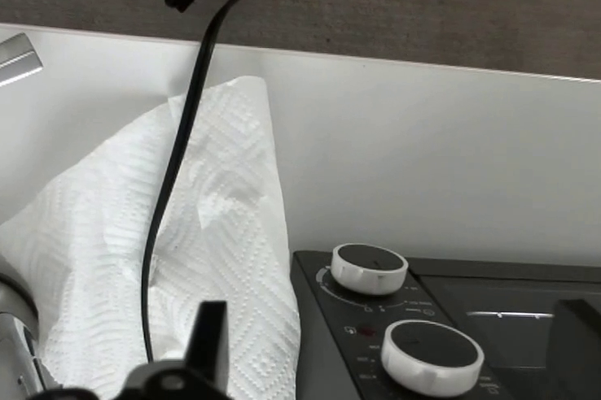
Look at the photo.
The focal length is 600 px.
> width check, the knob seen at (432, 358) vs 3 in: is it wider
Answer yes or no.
No.
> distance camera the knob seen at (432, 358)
9.7 in.
